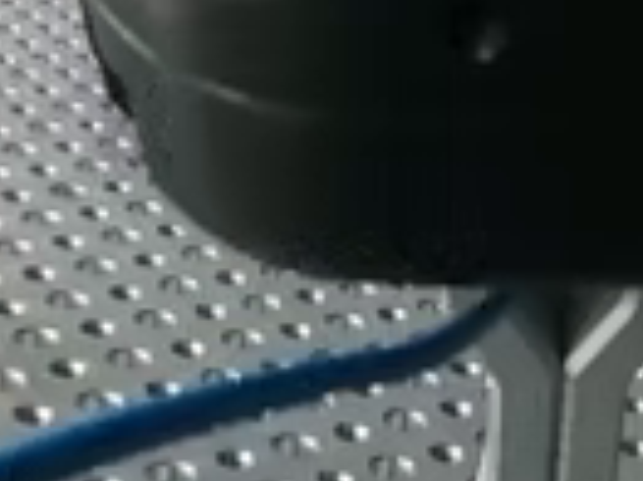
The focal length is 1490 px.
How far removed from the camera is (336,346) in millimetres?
339

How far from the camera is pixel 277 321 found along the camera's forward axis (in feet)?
1.134

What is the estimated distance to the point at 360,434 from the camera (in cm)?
30.6

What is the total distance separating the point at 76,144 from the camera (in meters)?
0.428

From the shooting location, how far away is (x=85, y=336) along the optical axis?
12.75 inches

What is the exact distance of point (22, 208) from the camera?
1.250ft

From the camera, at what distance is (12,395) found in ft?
0.976

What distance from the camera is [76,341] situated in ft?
1.056
